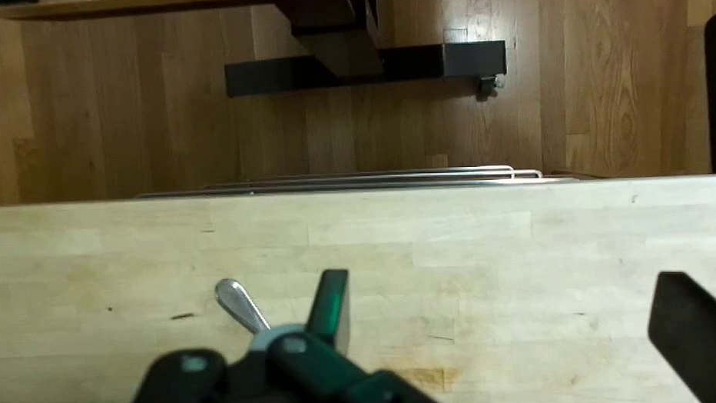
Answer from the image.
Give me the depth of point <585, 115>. approx. 1.33 m
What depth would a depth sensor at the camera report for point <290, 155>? approx. 1.41 m
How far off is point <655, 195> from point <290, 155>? approx. 1.04 m
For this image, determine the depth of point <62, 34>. approx. 1.45 m
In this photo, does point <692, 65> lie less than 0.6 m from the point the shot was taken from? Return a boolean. false
